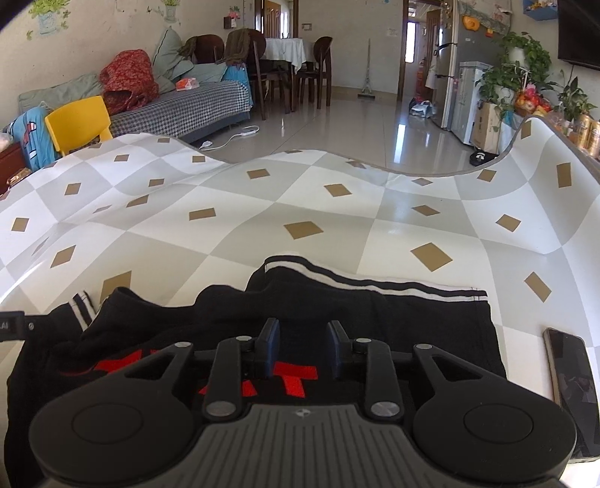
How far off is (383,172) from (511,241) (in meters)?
0.382

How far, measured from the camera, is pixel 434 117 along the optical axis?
8.754ft

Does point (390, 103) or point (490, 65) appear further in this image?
point (390, 103)

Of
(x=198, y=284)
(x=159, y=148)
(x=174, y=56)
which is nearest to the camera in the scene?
(x=198, y=284)

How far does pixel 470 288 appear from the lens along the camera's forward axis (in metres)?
0.274

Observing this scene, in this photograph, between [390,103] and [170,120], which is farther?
[390,103]

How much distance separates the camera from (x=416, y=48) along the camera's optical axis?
3.341 m

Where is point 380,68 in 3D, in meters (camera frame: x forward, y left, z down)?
(3.654, -1.278, -3.136)

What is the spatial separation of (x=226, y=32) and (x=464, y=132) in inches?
107.24

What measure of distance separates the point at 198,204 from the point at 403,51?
4.784m

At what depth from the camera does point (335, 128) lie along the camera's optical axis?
2064mm

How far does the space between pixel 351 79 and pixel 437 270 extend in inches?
183.45

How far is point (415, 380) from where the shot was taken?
0.248ft

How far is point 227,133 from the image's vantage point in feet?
5.884

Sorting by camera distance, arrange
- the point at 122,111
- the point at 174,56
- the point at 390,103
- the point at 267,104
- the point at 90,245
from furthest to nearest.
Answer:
the point at 390,103 > the point at 267,104 > the point at 174,56 > the point at 122,111 > the point at 90,245

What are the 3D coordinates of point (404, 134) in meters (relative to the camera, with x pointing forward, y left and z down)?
(2.116, -0.878, -1.077)

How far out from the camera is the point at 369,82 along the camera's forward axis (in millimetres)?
3835

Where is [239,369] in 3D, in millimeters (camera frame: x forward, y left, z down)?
(73, 18, 31)

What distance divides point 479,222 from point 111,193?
2.829 ft

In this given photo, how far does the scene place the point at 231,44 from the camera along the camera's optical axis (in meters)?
1.721

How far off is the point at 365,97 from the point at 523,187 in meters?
4.120

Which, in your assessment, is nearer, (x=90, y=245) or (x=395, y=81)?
(x=90, y=245)

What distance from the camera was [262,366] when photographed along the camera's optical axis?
3.41 inches
